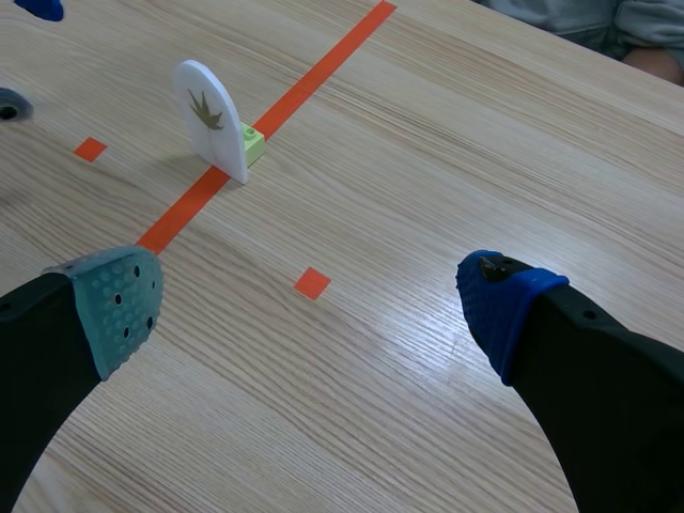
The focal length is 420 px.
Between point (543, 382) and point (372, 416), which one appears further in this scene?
point (372, 416)

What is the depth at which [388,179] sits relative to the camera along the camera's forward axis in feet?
1.153

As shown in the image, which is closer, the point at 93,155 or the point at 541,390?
the point at 541,390

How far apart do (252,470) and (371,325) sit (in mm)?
117

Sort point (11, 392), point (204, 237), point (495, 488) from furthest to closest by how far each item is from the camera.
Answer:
point (204, 237)
point (495, 488)
point (11, 392)

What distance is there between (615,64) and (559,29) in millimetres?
123

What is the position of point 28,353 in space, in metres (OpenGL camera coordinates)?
(-0.059, -0.018, -0.076)

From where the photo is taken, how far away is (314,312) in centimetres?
29.3

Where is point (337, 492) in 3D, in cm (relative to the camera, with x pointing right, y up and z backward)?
(-0.7, -14.0, -24.3)

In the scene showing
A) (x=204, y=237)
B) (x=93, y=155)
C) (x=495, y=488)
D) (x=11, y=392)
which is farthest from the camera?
(x=93, y=155)

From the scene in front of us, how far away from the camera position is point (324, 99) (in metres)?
0.388

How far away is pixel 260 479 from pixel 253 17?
0.429m

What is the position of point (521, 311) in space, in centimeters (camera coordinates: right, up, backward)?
(3.8, -1.3, -9.2)

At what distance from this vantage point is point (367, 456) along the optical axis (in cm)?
25.3

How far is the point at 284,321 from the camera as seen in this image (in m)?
0.288

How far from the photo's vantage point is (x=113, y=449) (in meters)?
0.244

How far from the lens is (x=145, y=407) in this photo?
0.256 m

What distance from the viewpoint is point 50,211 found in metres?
0.313

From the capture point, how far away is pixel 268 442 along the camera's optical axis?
252 mm

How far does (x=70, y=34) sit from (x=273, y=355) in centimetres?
38.1

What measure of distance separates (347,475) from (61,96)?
390 millimetres

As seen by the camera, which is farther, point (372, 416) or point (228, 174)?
point (228, 174)

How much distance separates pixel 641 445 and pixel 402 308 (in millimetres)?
236
